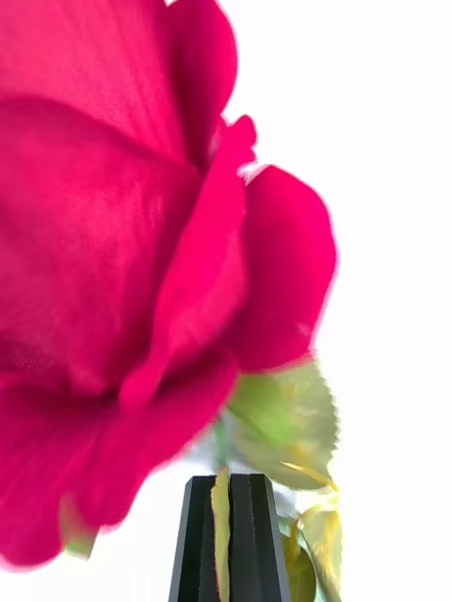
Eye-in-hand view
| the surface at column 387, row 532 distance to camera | 126 mm |
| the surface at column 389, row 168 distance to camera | 107 mm |
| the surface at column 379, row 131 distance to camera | 106 mm |
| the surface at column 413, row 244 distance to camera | 111 mm |
